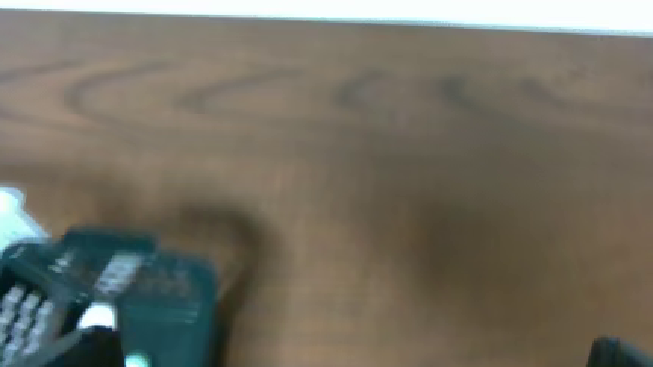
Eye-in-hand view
Q: Camera distance of pixel column 203, row 243?
A: Approximately 385 millimetres
Q: For this image, determine the depth of pixel column 540, row 102.
A: Approximately 439 millimetres
Q: What's the range from the camera to pixel column 299, row 273?
A: Approximately 370 millimetres
Q: Let me know the depth of pixel column 123, row 290.
A: Approximately 348 millimetres
Q: Where along the depth axis is pixel column 317, row 322, counting from the camera?
A: Approximately 353 millimetres
Q: Depth to pixel column 358, row 112, please.
A: Approximately 439 millimetres
